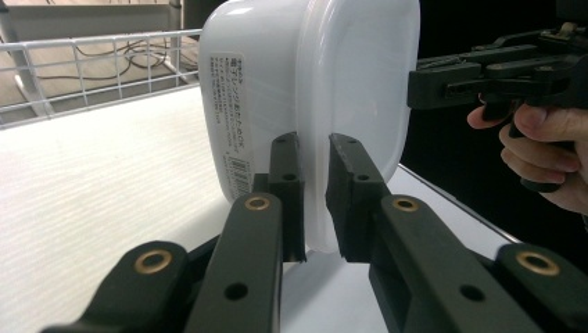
How far away from the viewer does the container @ column 312, row 83 sit? Report lengths in m. Tell me briefly. Depth: 0.123 m.
Measured from the camera, is the spot at pixel column 99, row 32 farther than the spot at pixel column 268, row 297? Yep
Find out if the spot at pixel column 527, row 135 is farther than 0.41 m from the camera Nope
Please determine whether the spot at pixel column 286, row 46 is closer to the camera than the spot at pixel column 509, row 38. Yep
Looking at this photo, what's the depth of the spot at pixel column 362, row 314? Report lengths in m. Answer in a sentence. That's 0.377 m.
Can you measure the spot at pixel column 99, row 32 to the container @ column 312, row 83? Report lengths in m. Tell me briefly. Looks like 1.734 m.
Taking depth into account, what's the distance between the spot at pixel column 509, row 38 and the spot at pixel column 527, row 135? Report lengths in m. Tell me briefly. Roughly 0.081 m.
Depth of the spot at pixel column 222, row 254 from the viewer? Report lengths in m. Answer in a sentence. That's 0.059 m.
